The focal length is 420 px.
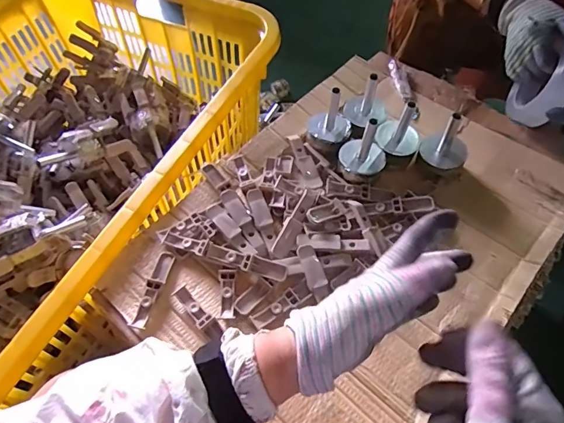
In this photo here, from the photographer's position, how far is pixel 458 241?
550 millimetres

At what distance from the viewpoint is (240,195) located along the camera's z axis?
573 millimetres

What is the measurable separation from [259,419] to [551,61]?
0.593 m

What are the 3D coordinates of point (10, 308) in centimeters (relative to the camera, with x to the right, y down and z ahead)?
(-40.7, 14.6, 61.1)

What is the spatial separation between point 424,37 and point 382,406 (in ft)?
2.023

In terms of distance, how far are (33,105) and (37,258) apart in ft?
1.275

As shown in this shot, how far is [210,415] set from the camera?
0.284 m

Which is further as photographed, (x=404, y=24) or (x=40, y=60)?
(x=40, y=60)

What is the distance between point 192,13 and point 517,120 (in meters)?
0.629

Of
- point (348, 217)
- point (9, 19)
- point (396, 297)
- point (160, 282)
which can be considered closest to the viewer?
point (396, 297)

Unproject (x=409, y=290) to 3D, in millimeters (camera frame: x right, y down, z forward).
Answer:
(89, 56, 294)

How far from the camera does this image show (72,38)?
0.956m

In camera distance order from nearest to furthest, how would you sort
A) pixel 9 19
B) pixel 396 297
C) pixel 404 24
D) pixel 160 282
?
1. pixel 396 297
2. pixel 160 282
3. pixel 404 24
4. pixel 9 19

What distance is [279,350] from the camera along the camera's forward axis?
30.1 cm

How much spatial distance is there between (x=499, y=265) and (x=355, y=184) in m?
0.204

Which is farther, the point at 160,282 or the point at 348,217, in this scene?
the point at 348,217

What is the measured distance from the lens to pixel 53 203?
715 mm

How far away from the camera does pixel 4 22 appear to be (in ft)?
2.834

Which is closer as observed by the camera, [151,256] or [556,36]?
[151,256]

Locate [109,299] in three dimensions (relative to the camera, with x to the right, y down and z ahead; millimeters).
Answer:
(-204, 103, 484)

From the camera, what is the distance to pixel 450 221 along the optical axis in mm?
358

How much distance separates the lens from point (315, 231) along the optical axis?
52.3 cm

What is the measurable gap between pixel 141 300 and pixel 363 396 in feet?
0.878
